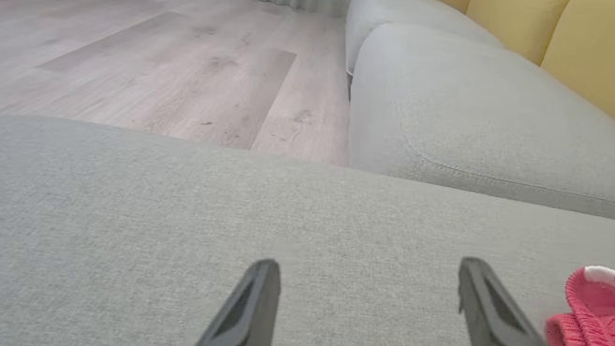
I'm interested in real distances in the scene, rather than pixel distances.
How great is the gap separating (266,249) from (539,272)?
194 millimetres

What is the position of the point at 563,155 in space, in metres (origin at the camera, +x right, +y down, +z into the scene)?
(0.375, -0.028, 0.639)

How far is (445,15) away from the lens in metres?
1.930

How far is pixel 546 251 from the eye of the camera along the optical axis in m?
0.337

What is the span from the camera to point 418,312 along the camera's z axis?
0.252 metres

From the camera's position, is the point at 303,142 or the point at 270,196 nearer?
the point at 270,196

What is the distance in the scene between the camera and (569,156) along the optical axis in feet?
2.105

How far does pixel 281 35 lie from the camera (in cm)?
267.6

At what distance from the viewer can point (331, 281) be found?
27.0cm

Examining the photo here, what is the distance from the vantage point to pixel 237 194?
352 millimetres

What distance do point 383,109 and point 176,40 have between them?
1543 millimetres

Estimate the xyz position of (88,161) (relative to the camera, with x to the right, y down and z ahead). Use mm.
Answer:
(-165, -7, 373)

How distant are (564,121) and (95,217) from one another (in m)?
0.750

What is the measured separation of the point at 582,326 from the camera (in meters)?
0.219

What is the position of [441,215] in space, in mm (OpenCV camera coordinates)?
(111, 35, 369)

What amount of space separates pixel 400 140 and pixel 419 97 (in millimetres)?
152

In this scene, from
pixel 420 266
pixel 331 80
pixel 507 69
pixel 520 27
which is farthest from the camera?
pixel 331 80

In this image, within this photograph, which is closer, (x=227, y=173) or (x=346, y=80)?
(x=227, y=173)

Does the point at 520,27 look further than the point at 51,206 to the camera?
Yes

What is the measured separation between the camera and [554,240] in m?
0.357

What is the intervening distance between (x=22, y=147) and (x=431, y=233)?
0.322 m

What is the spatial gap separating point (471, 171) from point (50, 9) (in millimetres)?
2218

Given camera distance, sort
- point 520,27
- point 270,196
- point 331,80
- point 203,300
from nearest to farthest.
1. point 203,300
2. point 270,196
3. point 520,27
4. point 331,80
